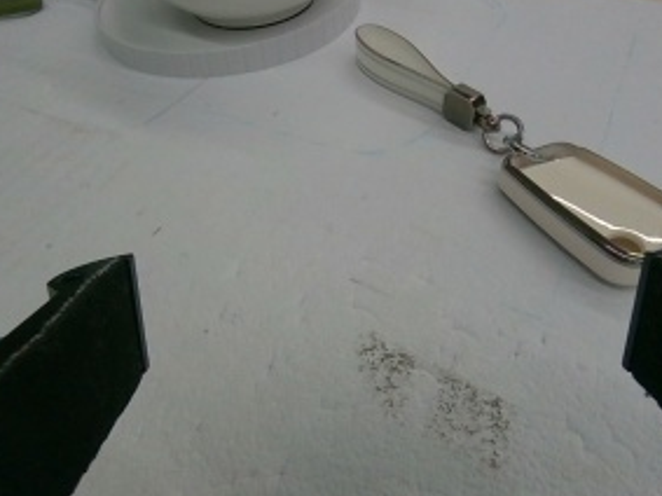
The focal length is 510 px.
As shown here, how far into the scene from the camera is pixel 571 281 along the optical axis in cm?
17.5

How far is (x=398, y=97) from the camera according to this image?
255 mm

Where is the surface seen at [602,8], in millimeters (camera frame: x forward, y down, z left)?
(302, -143, -161)

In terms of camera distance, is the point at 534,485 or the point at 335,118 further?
the point at 335,118

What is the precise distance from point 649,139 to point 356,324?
15.8 cm

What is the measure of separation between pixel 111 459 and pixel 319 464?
0.060 metres

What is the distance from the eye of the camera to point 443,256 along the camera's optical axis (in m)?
0.186

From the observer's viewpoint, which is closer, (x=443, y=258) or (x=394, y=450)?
(x=394, y=450)

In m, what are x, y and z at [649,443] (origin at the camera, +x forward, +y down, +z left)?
(0.139, 0.054, -0.088)

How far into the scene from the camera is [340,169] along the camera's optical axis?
222 mm

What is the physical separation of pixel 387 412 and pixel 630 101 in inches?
7.61

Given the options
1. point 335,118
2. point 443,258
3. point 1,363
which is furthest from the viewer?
point 335,118

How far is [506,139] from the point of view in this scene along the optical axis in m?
0.218

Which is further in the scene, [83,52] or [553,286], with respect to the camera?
[83,52]

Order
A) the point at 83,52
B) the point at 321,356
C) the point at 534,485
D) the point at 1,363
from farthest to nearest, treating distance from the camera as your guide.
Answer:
the point at 83,52
the point at 321,356
the point at 534,485
the point at 1,363

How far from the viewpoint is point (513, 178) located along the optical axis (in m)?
0.193

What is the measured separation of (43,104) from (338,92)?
0.160m

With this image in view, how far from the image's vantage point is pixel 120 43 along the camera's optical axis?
291 mm

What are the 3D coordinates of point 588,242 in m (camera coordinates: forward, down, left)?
(0.171, -0.002, -0.087)

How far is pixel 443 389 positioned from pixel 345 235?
70 mm

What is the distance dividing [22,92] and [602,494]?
326 millimetres

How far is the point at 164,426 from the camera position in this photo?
151 mm

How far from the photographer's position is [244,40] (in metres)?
0.277
